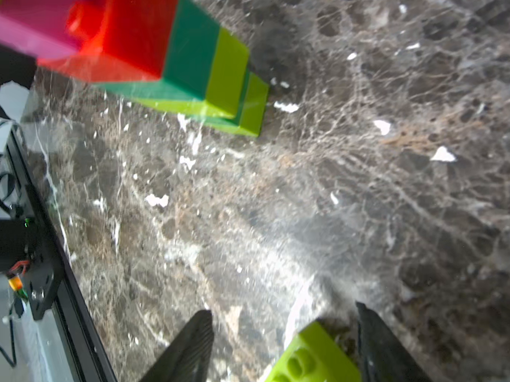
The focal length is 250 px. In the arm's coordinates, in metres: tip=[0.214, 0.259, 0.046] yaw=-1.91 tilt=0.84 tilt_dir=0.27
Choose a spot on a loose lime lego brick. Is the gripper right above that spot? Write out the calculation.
Loose lime lego brick: pixel (313, 366)
Spot straight below the gripper: (323, 298)
Error right in the image ≈ 0.002 m
Error up in the image ≈ -0.021 m
Image right, in the arm's axes = (cos(yaw), sin(yaw)) = (cos(-1.91), sin(-1.91)) = (-0.333, -0.943)
Image up, in the arm's axes = (-sin(yaw), cos(yaw)) = (0.943, -0.333)
Move = error right · image right + error up · image up = 0.002 · (-0.333, -0.943) + (-0.021) · (0.943, -0.333) = (-0.020, 0.005) m
Goal = tip + move = (0.214, 0.259) + (-0.020, 0.005) = (0.194, 0.264) m
Distance to move = √((-0.020)² + 0.005²) = 0.021 m
Lined up (within 0.02 m)? 0.021 ≥ 0.02, so no
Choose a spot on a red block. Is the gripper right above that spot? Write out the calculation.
Red block: pixel (143, 34)
Spot straight below the gripper: (323, 298)
Error right in the image ≈ -0.022 m
Error up in the image ≈ 0.088 m
Image right, in the arm's axes = (cos(yaw), sin(yaw)) = (cos(-1.91), sin(-1.91)) = (-0.333, -0.943)
Image up, in the arm's axes = (-sin(yaw), cos(yaw)) = (0.943, -0.333)
Move = error right · image right + error up · image up = -0.022 · (-0.333, -0.943) + 0.088 · (0.943, -0.333) = (0.090, -0.009) m
Goal = tip + move = (0.214, 0.259) + (0.090, -0.009) = (0.304, 0.250) m
Distance to move = √(0.090² + (-0.009)²) = 0.090 m
Lined up (within 0.02 m)? 0.090 ≥ 0.02, so no
